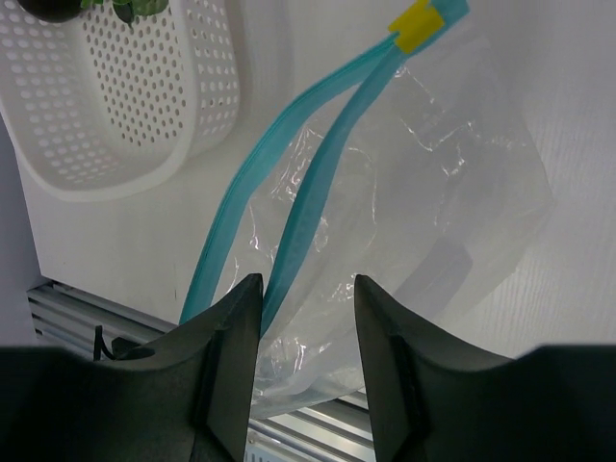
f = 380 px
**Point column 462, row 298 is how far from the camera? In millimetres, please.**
The depth is 289mm.

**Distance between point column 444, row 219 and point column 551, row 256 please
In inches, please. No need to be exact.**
~3in

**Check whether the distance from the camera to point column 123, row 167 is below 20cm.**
no

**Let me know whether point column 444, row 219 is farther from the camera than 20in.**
no

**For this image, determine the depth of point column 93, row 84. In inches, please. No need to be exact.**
16in.

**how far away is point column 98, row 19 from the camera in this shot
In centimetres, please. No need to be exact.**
It's roughly 37cm from the lens.

